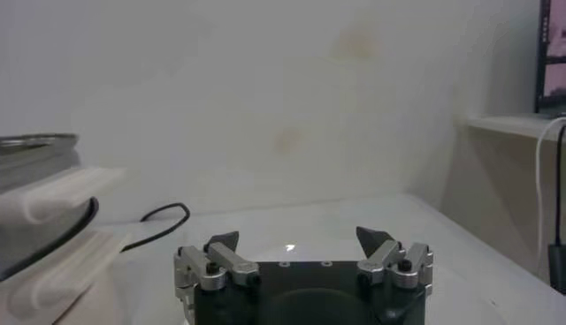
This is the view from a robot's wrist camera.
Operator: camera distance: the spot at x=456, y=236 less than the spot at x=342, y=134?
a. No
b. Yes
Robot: b
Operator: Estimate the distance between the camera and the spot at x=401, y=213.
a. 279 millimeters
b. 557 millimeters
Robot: b
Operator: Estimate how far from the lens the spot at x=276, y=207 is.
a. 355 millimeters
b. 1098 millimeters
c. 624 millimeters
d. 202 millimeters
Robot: c
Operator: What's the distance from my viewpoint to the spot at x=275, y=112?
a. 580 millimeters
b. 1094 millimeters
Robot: a
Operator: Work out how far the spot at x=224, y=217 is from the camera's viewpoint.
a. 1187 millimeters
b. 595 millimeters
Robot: b
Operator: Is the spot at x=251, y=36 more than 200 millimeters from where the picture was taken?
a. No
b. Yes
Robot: b
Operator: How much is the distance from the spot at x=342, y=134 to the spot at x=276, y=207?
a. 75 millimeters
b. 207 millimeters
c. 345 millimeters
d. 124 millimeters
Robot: b
